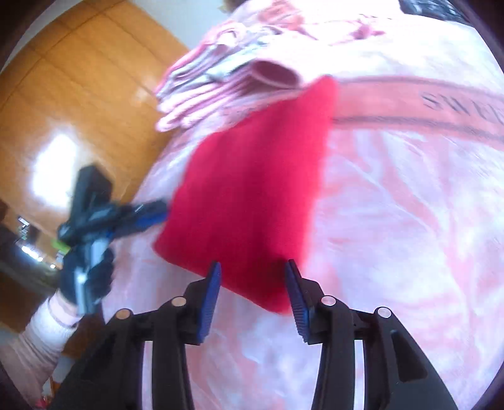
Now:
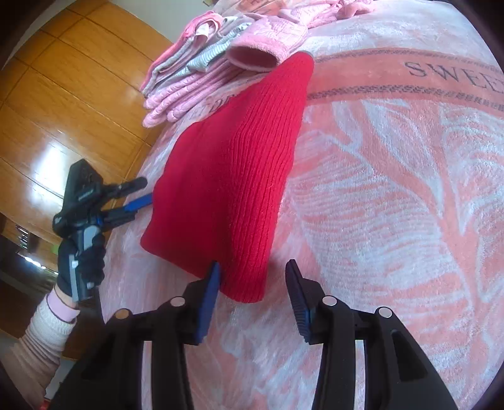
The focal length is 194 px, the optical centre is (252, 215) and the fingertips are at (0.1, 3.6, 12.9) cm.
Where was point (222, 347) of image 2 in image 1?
[242, 354]
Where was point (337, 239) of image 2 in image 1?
[357, 258]
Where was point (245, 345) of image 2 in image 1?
[268, 352]
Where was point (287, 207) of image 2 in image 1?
[312, 228]
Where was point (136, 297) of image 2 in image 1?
[146, 302]
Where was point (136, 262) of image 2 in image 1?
[147, 267]
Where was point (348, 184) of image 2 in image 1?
[368, 209]
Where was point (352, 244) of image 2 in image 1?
[369, 263]
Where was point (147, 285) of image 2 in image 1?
[160, 291]
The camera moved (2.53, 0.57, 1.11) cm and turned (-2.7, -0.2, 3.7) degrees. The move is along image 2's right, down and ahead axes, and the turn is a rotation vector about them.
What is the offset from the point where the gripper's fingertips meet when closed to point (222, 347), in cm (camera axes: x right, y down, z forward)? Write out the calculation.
In image 1: (242, 354)
Lens distortion: too large to triangulate
Depth by eye ≈ 13.5 cm
Right of the camera ≈ -2.5 cm
Down from the camera ≈ 11.1 cm
From the fingertips = (right, down, depth) − fingertips = (-2.5, 11.1, 13.5) − (0.1, 3.6, 12.9) = (-2.6, 7.5, 0.6) cm
Between the fingers? no
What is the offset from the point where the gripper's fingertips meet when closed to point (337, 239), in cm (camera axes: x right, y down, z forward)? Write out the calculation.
In image 1: (357, 258)
Lens distortion: too large to triangulate
Depth by eye ≈ 12.1 cm
Right of the camera ≈ 5.7 cm
Down from the camera ≈ 1.6 cm
From the fingertips = (right, down, depth) − fingertips = (5.7, 1.6, 12.1) − (0.1, 3.6, 12.9) = (5.6, -2.0, -0.8) cm
Between the fingers? no
